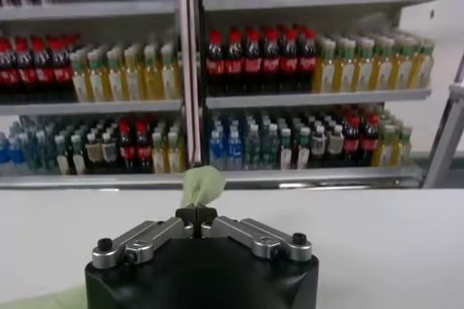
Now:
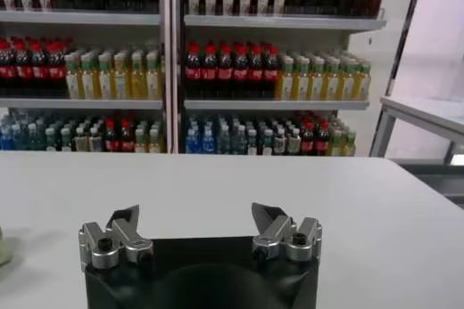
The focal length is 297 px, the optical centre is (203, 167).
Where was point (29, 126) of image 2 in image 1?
[38, 134]
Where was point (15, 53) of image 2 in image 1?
[17, 55]
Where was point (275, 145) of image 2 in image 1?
[313, 146]
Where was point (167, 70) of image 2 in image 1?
[185, 65]
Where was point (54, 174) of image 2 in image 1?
[24, 237]
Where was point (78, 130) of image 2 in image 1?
[89, 136]
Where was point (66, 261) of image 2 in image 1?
out of view
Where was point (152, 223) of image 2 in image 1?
out of view
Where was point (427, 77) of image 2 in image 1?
out of view
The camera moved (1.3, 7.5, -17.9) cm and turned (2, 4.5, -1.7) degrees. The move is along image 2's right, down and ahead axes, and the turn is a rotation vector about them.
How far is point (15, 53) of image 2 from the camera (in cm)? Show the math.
In image 1: (17, 55)
Lens distortion: small
Corrected for the turn = (17, 55) rotated by (-2, -4.5, 1.7) degrees = (-11, 55)
Parallax in x = -11 - 15 = -26 px
Pixels from centre = -11 - 203 = -214 px
Depth = (focal length * move right - pixels from centre * move ahead) / parallax = (297 * 1.3 - (-214) * (-17.9)) / (-26) = (386.1 - 3830.6) / (-26) = -3444.5 / (-26) = 132.5 cm
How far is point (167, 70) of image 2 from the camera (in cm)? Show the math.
In image 1: (185, 65)
Lens distortion: small
Corrected for the turn = (185, 65) rotated by (-2, -4.5, 1.7) degrees = (165, 75)
Parallax in y = 75 - 70 = 5 px, too small to triangulate
Depth: about 122.7 cm
